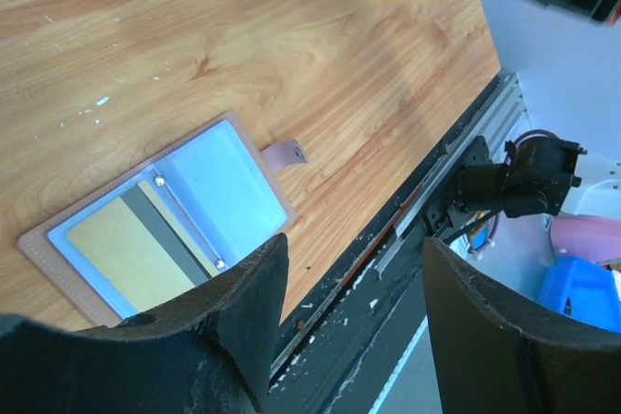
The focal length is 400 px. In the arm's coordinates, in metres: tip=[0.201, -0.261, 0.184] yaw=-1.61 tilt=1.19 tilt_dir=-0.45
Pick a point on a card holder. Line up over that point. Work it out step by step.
Card holder: at (167, 226)
Spot straight below the gripper: (177, 241)
Error right in the image ~ -0.006 m
Error up in the image ~ 0.010 m
Image right, in the arm's axes = (cos(yaw), sin(yaw)) = (cos(-1.61), sin(-1.61)) = (-0.039, -0.999)
Image up, in the arm's axes = (-sin(yaw), cos(yaw)) = (0.999, -0.039)
Move = error right * image right + error up * image up = -0.006 * (-0.039, -0.999) + 0.010 * (0.999, -0.039) = (0.010, 0.006) m
Target = tip + move = (0.201, -0.261) + (0.010, 0.006) = (0.211, -0.255) m
Length of the move = sqrt(0.010**2 + 0.006**2) = 0.012 m
Lined up to begin with (within 0.02 m)? 0.012 < 0.02, so yes
